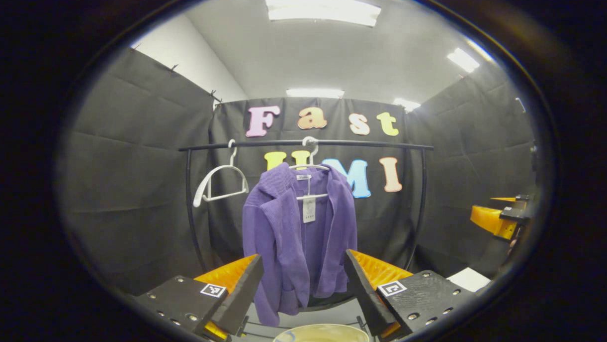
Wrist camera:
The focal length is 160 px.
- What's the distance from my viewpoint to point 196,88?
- 39.4 in
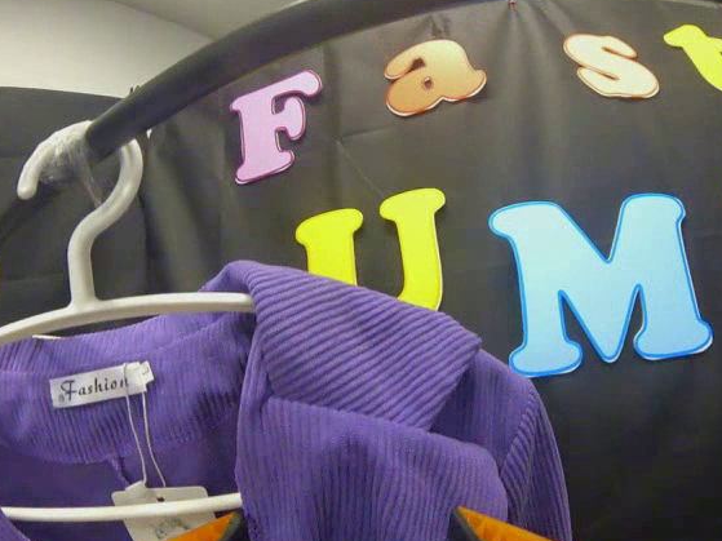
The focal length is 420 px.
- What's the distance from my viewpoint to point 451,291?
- 28.1 in
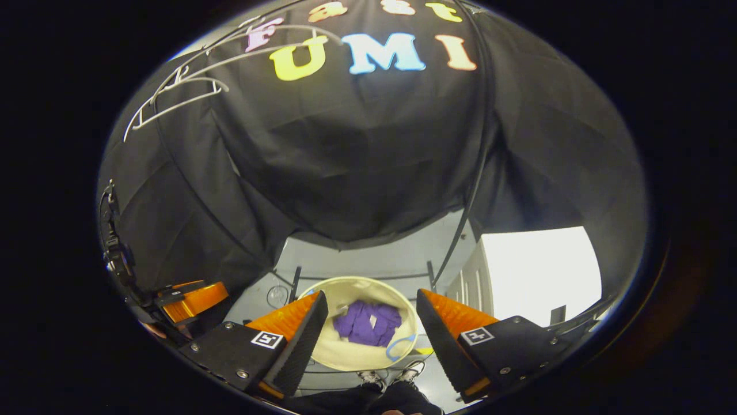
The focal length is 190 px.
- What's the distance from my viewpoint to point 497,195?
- 33.6 in
